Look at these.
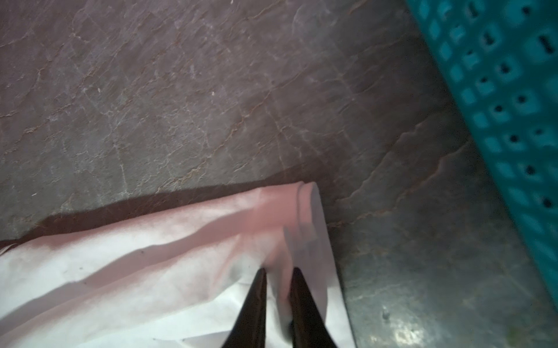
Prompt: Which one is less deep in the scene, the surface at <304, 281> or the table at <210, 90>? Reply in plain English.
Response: The surface at <304, 281> is closer to the camera.

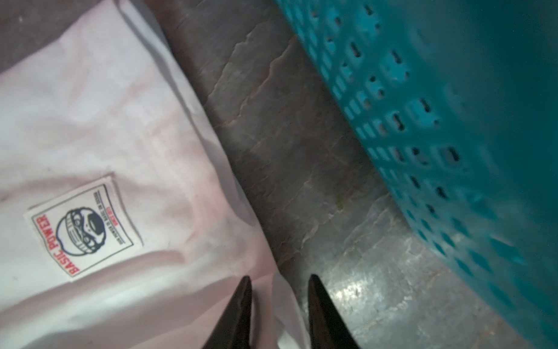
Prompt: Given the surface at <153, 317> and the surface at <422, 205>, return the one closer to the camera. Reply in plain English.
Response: I'd say the surface at <422, 205>.

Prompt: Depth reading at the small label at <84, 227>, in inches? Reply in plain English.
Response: That's 4 inches.

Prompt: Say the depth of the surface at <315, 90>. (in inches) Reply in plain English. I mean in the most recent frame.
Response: The surface at <315, 90> sits about 5 inches away.

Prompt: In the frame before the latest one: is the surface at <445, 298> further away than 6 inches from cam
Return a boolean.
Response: False

